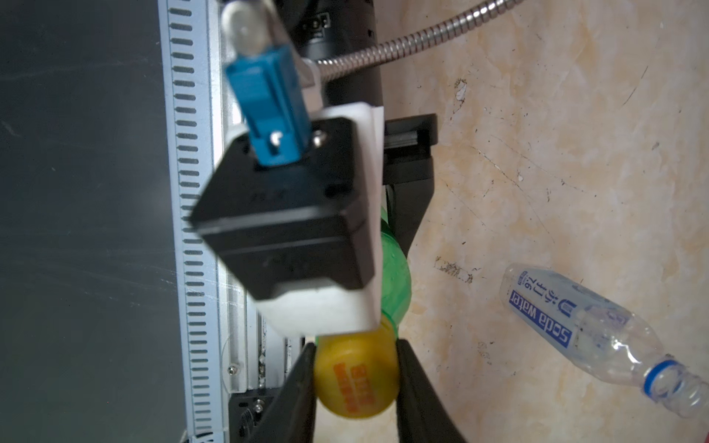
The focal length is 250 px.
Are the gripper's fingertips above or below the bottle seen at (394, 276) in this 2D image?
below
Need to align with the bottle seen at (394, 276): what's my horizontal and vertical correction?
right: 0.019 metres, then up: 0.005 metres
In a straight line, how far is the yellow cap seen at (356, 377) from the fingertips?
0.018 metres
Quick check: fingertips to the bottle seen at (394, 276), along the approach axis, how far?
0.040 metres
